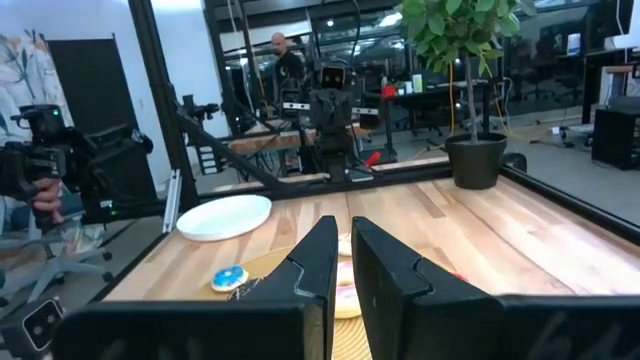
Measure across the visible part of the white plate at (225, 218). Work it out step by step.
Real size: about 18.5 cm
Edge pixels: (179, 230), (271, 207)
Size in the image = sqrt((271 - 179)^2 + (230 - 207)^2) = 95 px
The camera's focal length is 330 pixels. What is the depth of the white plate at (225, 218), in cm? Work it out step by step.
Depth = focal length * real size / size in the image = 330 * 18.5 / 95 = 64.3 cm
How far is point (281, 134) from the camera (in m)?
1.761
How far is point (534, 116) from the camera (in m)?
4.245
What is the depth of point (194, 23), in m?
3.345
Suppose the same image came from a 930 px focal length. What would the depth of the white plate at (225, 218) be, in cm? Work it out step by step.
Depth = focal length * real size / size in the image = 930 * 18.5 / 95 = 181.1 cm
